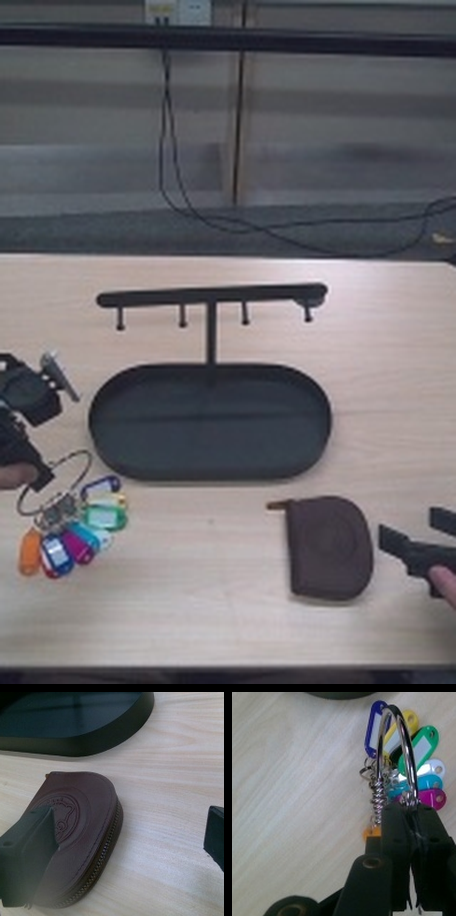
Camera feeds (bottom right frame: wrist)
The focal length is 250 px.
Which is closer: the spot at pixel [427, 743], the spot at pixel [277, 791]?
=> The spot at pixel [427, 743].
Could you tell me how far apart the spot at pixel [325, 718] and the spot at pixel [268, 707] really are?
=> ~4.8 centimetres.
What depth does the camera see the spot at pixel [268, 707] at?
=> ~21.8 centimetres.
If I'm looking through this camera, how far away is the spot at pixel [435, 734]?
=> ~19.8 centimetres.
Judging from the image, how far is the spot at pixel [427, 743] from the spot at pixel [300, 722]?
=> ~10.7 centimetres.
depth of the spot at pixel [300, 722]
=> ~21.7 centimetres.
